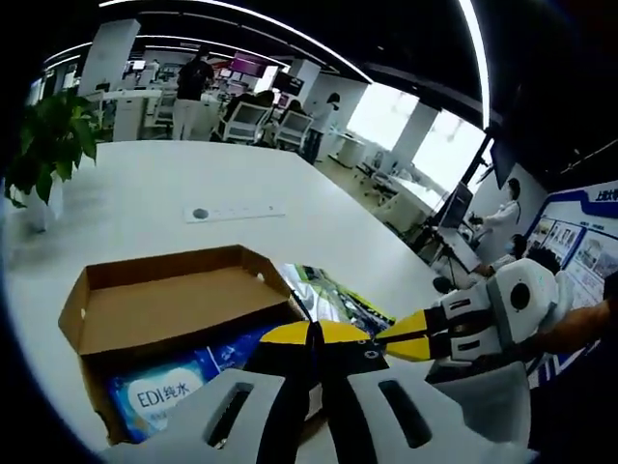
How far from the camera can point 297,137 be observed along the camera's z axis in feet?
10.234

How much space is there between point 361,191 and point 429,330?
13.015 ft

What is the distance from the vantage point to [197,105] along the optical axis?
1.955 m

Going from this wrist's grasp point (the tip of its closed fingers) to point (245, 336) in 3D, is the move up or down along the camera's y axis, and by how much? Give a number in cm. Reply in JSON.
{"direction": "down", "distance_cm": 8.2}

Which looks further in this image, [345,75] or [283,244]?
[345,75]

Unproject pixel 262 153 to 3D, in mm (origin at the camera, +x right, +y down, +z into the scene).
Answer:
(-273, -392, 963)

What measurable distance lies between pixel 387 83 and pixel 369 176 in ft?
9.840

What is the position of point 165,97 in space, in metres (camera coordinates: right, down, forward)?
(-1.988, -1.760, 1.700)

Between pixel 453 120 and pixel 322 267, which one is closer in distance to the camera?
pixel 322 267

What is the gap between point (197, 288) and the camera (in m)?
0.255

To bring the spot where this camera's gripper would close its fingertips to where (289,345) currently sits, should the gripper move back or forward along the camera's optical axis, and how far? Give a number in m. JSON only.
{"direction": "back", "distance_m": 0.045}

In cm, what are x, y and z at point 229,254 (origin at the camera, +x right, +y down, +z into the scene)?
(-15.5, 4.3, 34.2)

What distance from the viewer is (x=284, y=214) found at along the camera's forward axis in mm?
593

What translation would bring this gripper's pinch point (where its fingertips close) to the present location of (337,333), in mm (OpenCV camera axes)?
(13, 0, -33)

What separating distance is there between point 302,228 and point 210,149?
1.918 feet

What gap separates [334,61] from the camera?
4499mm

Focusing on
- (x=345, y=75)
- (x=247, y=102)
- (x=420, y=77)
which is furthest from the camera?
(x=345, y=75)

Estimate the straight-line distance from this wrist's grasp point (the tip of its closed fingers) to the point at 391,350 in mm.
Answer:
81

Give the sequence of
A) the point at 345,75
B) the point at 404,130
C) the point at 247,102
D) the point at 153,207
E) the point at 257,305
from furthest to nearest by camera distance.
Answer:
the point at 345,75, the point at 404,130, the point at 247,102, the point at 153,207, the point at 257,305

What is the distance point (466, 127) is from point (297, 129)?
389.4 cm

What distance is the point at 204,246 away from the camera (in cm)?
37.1

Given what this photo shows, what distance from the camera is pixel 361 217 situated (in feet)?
2.665

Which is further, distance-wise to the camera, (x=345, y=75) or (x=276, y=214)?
(x=345, y=75)

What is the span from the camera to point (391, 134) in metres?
4.632

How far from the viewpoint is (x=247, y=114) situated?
214.3cm

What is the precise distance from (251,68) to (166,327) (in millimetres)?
3531

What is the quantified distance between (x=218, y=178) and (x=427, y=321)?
2.182 feet
